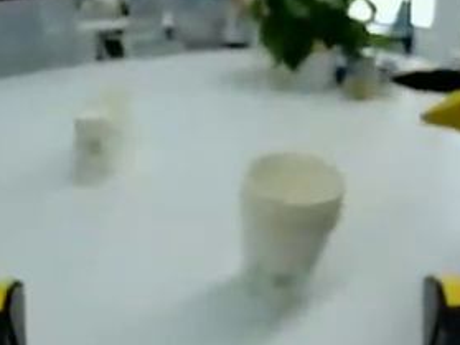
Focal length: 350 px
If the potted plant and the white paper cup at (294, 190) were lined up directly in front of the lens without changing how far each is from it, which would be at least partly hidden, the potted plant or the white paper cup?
The potted plant

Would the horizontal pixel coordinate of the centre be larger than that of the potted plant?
No

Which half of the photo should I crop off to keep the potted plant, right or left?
Left

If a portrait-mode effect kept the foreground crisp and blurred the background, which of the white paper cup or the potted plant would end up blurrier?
The potted plant

